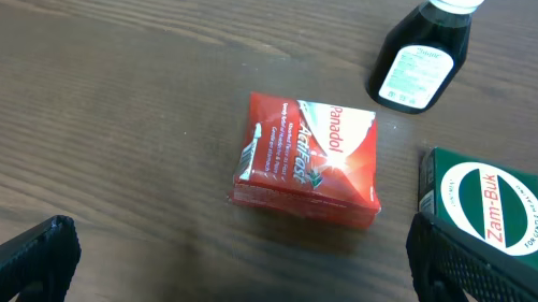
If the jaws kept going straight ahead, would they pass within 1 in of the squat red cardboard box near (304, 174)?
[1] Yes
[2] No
2
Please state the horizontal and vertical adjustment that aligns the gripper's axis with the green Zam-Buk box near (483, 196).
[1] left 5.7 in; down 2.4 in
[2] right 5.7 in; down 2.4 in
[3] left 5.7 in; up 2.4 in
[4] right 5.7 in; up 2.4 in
2
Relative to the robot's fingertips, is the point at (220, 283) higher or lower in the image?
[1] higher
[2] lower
2
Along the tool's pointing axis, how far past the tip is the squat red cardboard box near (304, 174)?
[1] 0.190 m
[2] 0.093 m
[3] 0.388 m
2
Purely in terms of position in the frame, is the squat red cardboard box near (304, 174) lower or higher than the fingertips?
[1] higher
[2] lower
1
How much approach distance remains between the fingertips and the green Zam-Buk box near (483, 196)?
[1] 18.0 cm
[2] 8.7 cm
2
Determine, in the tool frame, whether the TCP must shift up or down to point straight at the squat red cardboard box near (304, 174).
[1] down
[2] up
1
